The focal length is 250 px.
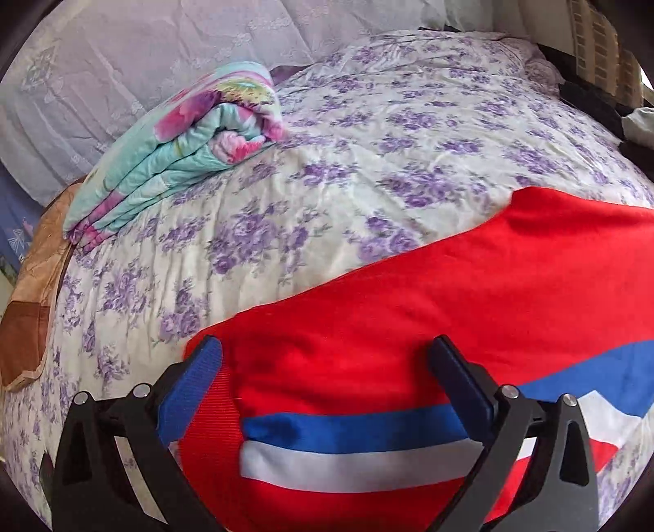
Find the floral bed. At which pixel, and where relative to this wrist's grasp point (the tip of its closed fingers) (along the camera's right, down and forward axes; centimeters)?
[368, 143], offset (5.1, -18.1, 13.6)

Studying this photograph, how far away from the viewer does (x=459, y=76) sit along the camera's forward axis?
40.0 centimetres

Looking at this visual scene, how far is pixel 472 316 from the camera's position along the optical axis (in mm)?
109

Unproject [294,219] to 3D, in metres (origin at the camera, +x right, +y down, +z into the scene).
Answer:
(-0.023, -0.038, 0.188)

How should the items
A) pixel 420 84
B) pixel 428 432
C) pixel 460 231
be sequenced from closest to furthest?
pixel 428 432, pixel 460 231, pixel 420 84

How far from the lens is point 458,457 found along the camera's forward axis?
0.077 meters

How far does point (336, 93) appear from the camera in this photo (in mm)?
441

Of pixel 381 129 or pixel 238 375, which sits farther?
pixel 381 129

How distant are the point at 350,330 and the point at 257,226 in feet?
0.415

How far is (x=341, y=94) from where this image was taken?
0.430m

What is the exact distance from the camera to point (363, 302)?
0.378 ft

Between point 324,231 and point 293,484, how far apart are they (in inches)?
6.08

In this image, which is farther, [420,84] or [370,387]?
[420,84]

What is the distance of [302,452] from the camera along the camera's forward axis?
0.092 m

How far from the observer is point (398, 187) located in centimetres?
20.2

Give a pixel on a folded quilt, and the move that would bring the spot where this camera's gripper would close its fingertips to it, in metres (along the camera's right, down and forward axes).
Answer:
[176, 147], offset (-0.199, -0.197, 0.137)

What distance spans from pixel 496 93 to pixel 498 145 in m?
0.283

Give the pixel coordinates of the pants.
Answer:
(470,295)

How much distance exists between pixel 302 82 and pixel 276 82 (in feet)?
0.322

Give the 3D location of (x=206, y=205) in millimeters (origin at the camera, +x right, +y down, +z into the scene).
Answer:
(-131, -70, 250)
